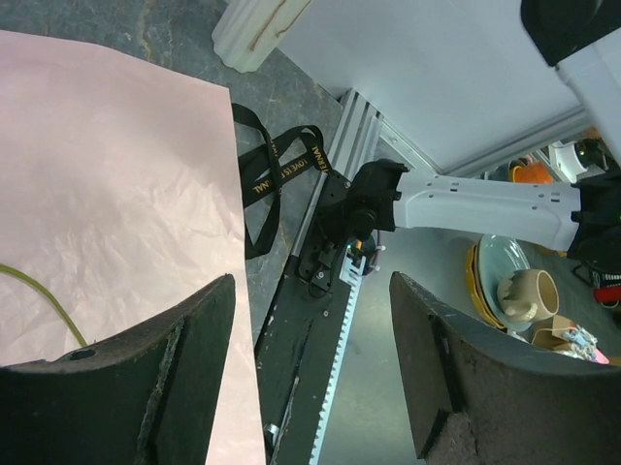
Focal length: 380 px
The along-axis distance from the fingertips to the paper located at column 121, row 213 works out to 19.3 cm.
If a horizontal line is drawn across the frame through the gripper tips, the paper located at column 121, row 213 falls above it.
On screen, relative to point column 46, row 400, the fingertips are higher.
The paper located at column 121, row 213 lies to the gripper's left.
